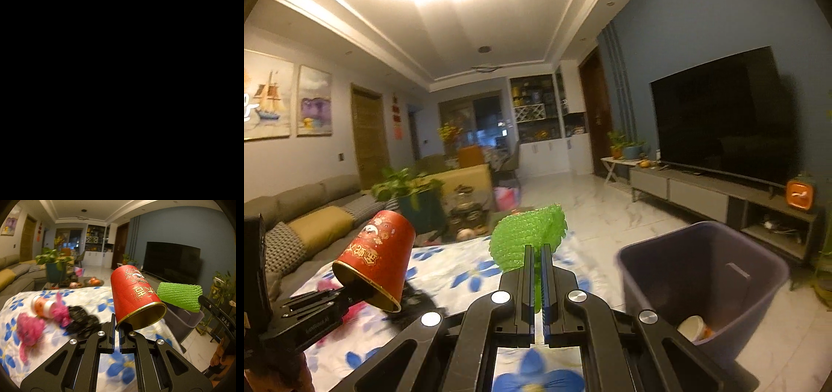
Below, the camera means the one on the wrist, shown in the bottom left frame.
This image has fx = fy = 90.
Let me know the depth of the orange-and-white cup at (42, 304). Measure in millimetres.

203 millimetres

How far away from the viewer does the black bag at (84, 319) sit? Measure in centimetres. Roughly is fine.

20 centimetres

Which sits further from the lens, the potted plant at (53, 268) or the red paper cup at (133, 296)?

the potted plant

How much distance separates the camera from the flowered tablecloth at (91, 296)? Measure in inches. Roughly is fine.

16 inches

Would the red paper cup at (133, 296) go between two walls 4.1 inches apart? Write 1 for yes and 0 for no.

1

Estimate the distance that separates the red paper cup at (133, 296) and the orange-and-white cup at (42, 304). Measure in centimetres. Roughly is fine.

27 centimetres

